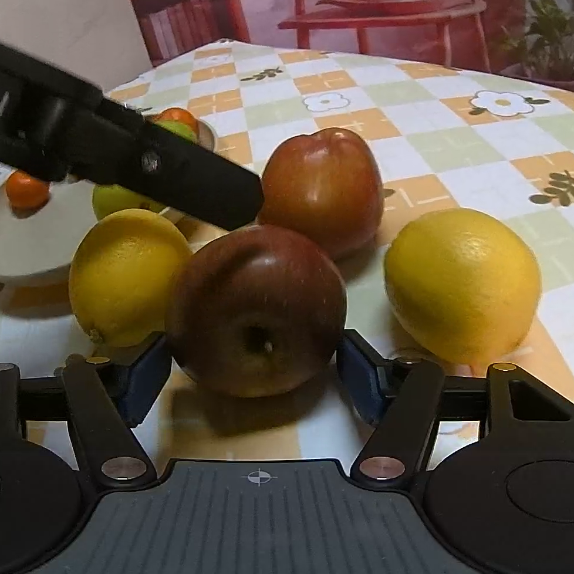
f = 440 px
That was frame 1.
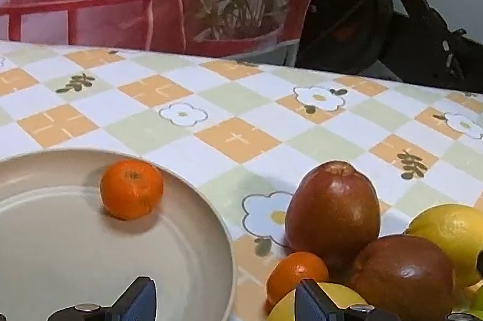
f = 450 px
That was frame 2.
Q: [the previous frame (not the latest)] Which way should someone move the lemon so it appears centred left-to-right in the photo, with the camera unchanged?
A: right
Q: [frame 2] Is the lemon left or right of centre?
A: right
